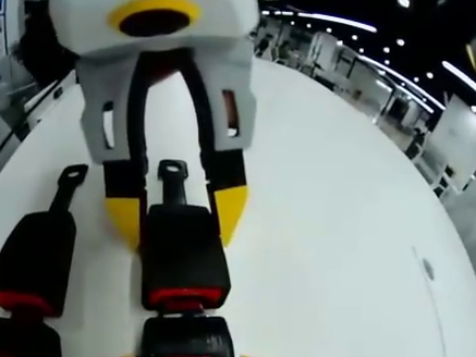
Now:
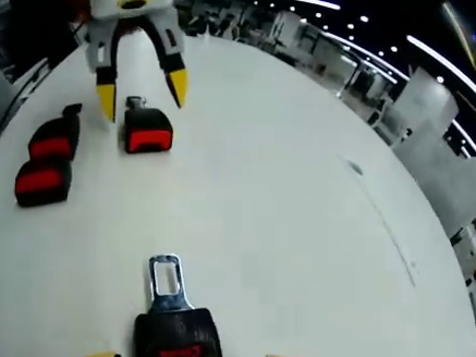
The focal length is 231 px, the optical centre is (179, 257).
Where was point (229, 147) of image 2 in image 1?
[309, 282]
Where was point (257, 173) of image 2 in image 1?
[339, 335]
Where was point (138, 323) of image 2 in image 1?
moved
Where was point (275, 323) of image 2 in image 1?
out of view
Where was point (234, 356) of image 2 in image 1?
out of view
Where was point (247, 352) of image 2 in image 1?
out of view
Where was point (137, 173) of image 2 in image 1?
out of view
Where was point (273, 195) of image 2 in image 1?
out of view
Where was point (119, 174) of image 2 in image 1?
out of view
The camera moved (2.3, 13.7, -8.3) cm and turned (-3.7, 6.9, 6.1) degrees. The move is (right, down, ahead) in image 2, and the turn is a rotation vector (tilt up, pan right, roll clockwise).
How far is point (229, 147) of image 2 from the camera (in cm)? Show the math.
Match in image 1: (309, 282)
Lens distortion: too large to triangulate
Depth by eye ~ 26.0 cm
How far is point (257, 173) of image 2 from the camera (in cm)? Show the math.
Match in image 1: (339, 335)
Lens distortion: too large to triangulate
Depth by eye ~ 24.3 cm
